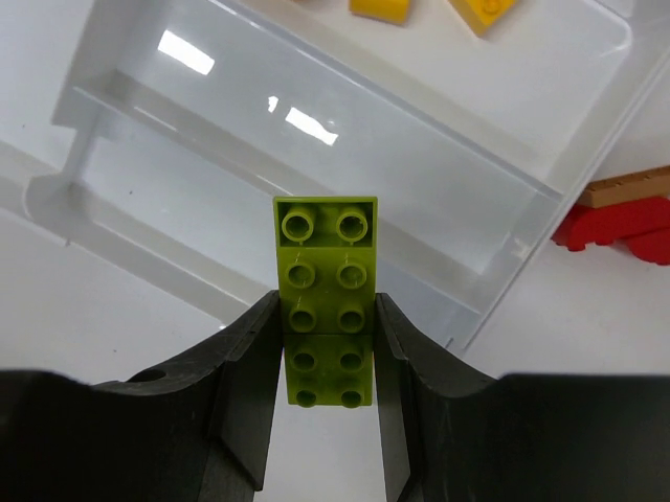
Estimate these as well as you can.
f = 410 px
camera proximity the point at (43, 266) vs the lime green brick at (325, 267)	lime green brick at (325, 267)
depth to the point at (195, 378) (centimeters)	7.2
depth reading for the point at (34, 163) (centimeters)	25.9
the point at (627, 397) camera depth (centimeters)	3.3
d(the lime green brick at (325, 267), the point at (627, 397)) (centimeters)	10.0
